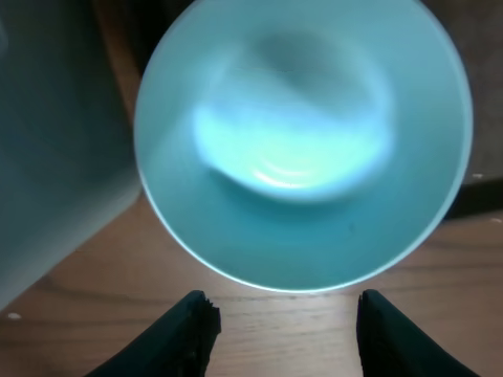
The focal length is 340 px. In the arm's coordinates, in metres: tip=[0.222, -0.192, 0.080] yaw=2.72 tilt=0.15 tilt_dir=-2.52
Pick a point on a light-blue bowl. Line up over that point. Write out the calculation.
Light-blue bowl: pixel (305, 241)
Spot straight below the gripper: (265, 203)
Error right in the picture ≈ 0.020 m
Error up in the picture ≈ -0.014 m
Picture right, in the arm's axes = (cos(yaw), sin(yaw)) = (cos(2.72), sin(2.72)) = (-0.912, 0.409)
Picture up, in the arm's axes = (-sin(yaw), cos(yaw)) = (-0.409, -0.912)
Move = error right * picture right + error up * picture up = 0.020 * (-0.912, 0.409) + (-0.014) * (-0.409, -0.912) = (-0.013, 0.021) m
Target = tip + move = (0.222, -0.192) + (-0.013, 0.021) = (0.209, -0.171) m
Distance to move = sqrt((-0.013)^2 + 0.021^2) = 0.025 m
Already lined up (within 0.02 m)? 0.025 >= 0.02, so no
